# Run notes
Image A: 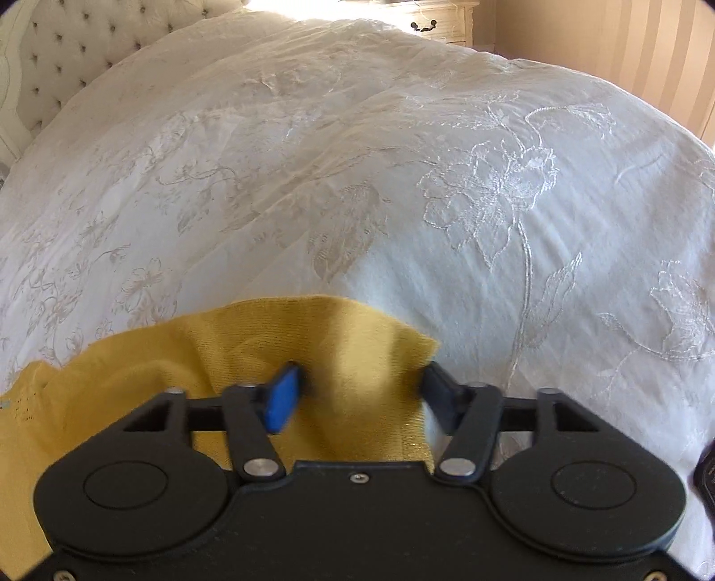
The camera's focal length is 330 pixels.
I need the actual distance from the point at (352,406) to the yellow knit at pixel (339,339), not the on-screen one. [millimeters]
Around 26 mm, point to point.
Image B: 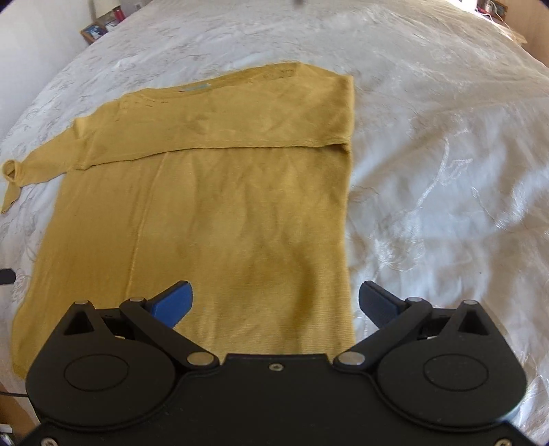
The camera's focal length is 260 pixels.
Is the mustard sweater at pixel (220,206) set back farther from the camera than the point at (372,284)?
Yes
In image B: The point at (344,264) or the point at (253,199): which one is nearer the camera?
The point at (344,264), I think.
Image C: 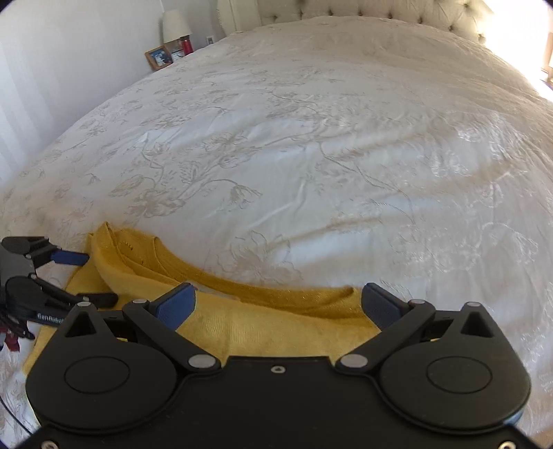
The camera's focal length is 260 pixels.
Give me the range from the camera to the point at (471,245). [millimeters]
The camera is 189 mm from the point at (471,245).
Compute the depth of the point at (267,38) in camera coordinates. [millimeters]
Looks like 802 mm.
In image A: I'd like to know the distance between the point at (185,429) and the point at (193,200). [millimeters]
Somewhere around 326 mm.
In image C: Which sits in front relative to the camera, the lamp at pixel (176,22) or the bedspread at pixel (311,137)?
The bedspread is in front.
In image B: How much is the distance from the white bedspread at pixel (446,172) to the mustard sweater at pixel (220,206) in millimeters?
Estimated: 208 mm.
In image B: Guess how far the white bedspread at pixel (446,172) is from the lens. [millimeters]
199 mm, roughly.
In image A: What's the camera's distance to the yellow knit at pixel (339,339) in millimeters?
It's roughly 119 mm from the lens.
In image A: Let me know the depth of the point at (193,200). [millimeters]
I'd estimate 324 mm.
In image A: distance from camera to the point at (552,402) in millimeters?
Its depth is about 78 mm.
